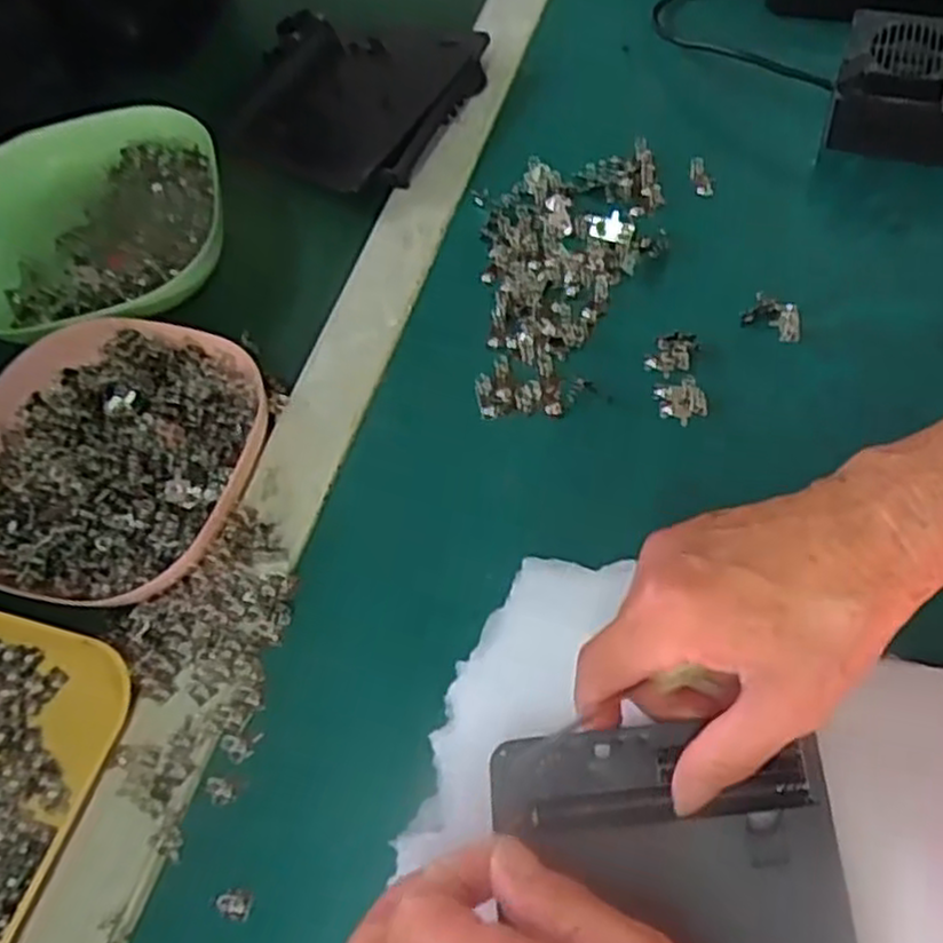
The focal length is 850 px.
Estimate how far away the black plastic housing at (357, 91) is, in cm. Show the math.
Edges: (247, 93), (477, 93)
Real size ≈ 13.1 cm
Apparent size = 477 - 247 = 230 px
Depth = focal length × real size / apparent size = 850 × 13.1 / 230 = 48.4 cm
